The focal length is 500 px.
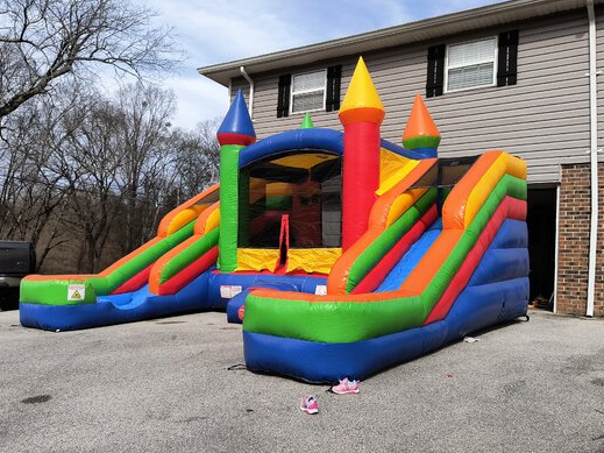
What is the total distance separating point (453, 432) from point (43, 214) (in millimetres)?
25658

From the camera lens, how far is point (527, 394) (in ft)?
12.8

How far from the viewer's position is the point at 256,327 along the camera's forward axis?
4.45 m

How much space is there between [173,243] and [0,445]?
21.1ft

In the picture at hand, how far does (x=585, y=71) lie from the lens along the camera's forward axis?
366 inches

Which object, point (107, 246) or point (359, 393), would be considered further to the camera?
point (107, 246)

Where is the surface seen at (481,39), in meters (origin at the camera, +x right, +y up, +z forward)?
(3.76, 3.92, 10.55)

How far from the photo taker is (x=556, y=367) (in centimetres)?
482

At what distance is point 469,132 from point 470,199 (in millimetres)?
4614

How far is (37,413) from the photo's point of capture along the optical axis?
3.43 meters

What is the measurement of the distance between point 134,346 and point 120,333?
1.01 metres

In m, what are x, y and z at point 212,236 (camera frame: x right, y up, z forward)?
(-1.63, -0.19, 9.16)

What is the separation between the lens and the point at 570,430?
3.13 m

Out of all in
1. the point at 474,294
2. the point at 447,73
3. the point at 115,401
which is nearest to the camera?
the point at 115,401

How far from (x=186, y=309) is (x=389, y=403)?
18.6 ft

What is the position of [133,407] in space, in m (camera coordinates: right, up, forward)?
(-1.21, -1.29, 3.58)

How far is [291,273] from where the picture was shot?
817 centimetres

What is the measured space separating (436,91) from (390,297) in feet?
25.0

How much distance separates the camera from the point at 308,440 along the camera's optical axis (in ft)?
9.76

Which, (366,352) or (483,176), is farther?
(483,176)

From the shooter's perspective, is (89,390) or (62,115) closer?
(89,390)

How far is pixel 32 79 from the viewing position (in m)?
17.2

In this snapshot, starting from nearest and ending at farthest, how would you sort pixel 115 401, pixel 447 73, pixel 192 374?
pixel 115 401
pixel 192 374
pixel 447 73
